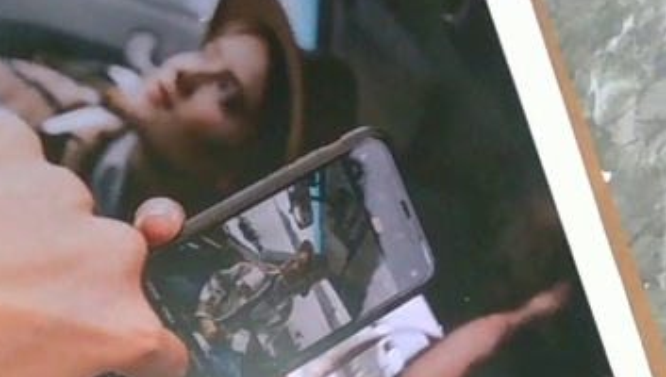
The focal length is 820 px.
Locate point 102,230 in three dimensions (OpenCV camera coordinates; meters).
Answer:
(-0.084, 0.016, 0.305)

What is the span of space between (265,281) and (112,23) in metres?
0.108

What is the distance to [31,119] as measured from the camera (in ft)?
0.981

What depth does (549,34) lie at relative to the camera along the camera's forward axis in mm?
339

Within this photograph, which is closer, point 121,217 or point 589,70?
point 121,217

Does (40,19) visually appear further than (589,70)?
No

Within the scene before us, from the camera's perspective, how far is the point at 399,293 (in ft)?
1.078

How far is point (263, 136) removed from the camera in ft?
1.033

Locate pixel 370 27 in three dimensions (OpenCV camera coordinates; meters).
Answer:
(0.015, -0.060, 0.320)

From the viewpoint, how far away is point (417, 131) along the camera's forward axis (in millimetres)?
326

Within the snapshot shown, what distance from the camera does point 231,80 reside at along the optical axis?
0.312 m

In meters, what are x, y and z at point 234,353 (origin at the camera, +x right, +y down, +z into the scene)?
(-0.038, 0.065, 0.317)

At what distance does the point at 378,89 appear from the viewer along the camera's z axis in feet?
1.058

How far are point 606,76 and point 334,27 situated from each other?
4.72 inches

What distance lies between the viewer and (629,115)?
1.151 ft

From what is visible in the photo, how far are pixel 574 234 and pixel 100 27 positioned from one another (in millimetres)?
205

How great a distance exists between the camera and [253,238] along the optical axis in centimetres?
31.6

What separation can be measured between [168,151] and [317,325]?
0.287 feet

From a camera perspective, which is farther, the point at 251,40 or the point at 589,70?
the point at 589,70

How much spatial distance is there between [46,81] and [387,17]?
0.126 metres
